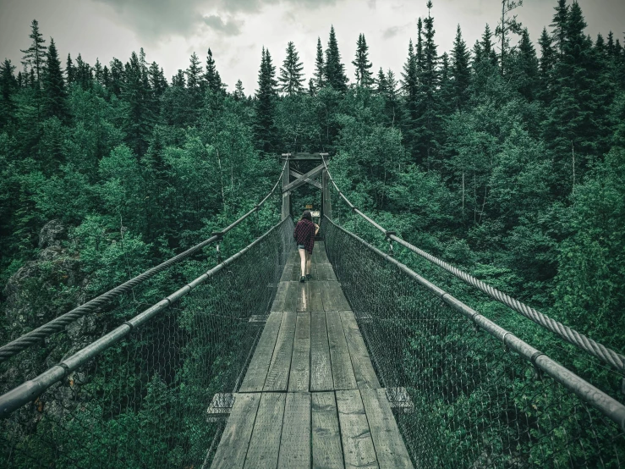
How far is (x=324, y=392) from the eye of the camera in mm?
2217

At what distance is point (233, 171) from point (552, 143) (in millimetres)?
18924

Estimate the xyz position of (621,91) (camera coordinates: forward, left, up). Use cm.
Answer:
(1755, -1675, 773)

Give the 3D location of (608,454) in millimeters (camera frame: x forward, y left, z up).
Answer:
(7637, -6990, -5183)

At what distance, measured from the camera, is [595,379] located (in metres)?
7.95

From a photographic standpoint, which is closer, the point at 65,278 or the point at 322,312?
the point at 322,312

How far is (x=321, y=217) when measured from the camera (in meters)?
11.9

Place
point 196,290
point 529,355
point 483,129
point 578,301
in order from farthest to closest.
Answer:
point 483,129 → point 578,301 → point 196,290 → point 529,355

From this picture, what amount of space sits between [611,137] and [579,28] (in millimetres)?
6661

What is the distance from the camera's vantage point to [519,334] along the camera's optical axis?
10.2 meters

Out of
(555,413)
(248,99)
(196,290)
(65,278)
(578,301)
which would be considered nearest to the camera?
(196,290)

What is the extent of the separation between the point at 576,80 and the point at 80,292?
28527 mm

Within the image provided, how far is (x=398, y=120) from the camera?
28406 millimetres

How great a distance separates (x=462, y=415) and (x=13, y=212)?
29.9 m

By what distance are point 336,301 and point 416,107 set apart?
27588 mm

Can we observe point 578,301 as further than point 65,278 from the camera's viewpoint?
No

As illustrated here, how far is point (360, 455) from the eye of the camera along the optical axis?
1.69 metres

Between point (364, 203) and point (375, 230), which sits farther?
point (364, 203)

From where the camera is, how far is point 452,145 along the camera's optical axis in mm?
23969

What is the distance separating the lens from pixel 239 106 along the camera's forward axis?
27.5 m

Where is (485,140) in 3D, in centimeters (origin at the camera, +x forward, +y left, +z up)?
(2130, -1142, 621)

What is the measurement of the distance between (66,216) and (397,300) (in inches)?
987

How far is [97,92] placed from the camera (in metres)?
38.0
